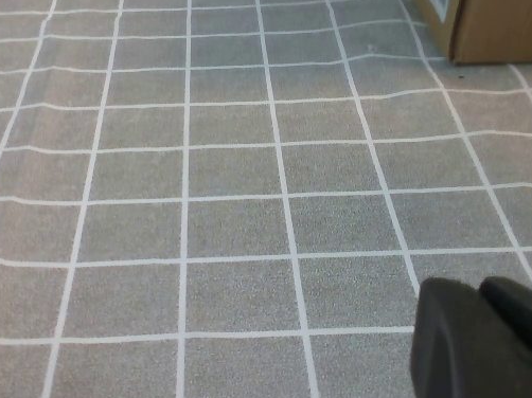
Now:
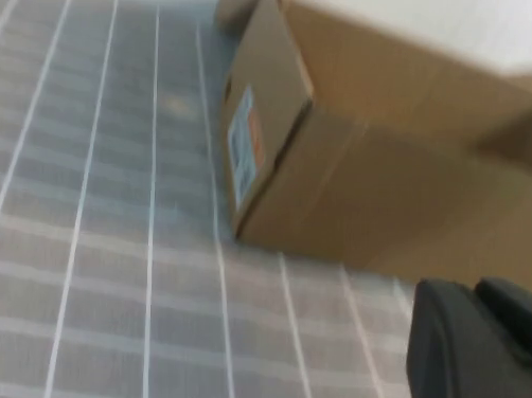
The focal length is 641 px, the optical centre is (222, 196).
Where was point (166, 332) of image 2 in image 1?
[403, 175]
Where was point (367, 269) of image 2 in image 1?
out of view
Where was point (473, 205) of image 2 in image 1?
out of view
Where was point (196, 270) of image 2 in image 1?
[415, 106]
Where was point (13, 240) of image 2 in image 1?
[211, 123]
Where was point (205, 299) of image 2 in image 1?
[435, 132]
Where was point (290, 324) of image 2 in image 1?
out of view
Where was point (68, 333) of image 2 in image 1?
[296, 198]
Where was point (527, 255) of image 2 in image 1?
out of view
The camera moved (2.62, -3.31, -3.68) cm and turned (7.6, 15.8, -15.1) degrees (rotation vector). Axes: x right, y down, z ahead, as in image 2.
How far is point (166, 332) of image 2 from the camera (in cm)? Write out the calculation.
In image 1: (403, 175)
Lens distortion: small
With the camera's turn undone = (403, 175) rotated by (-7.6, -15.8, 15.1) degrees = (212, 283)
Shift in y = 283 - 332 = -49 px
Pixels from centre = 283 - 196 = 87 px
Depth = (focal length * move down - pixels from centre * move ahead) / shift = (641 * (-3.31) - 87 * (-3.68)) / (-49) = (-2121.71 - (-320.16)) / (-49) = -1801.55 / (-49) = 36.8 cm
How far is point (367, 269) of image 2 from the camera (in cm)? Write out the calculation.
In image 1: out of view, so can't triangulate
Depth ≈ 47.2 cm
